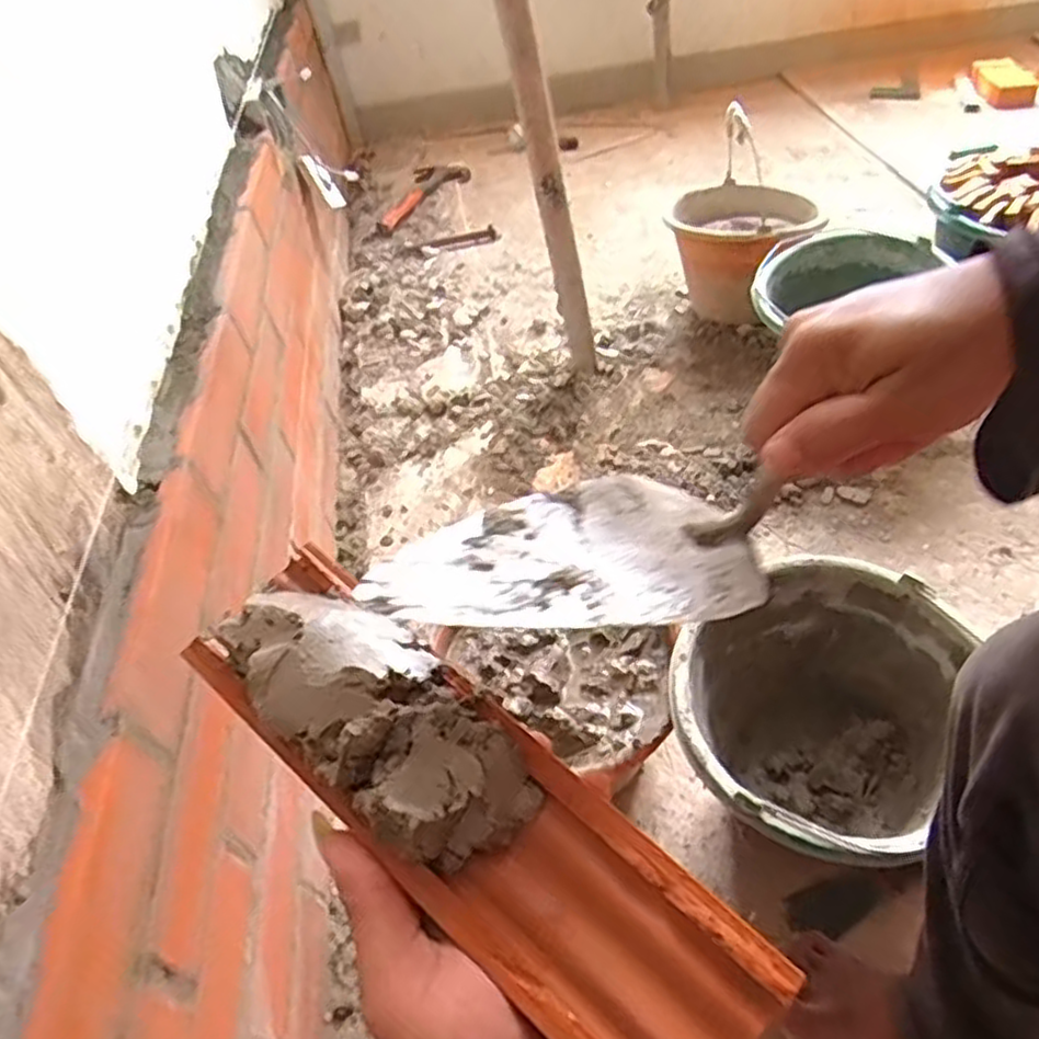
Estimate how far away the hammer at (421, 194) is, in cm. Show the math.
Opposite edges: (377, 230), (467, 167)
Actual size parallel to the image plane ≈ 25.2 cm
Size in the image = √((467 - 377)² + (230 - 167)²) = 110 px
Focal length ≈ 760 px
Depth = focal length · actual size / size in the image = 760 · 25.2 / 110 = 174.1 cm
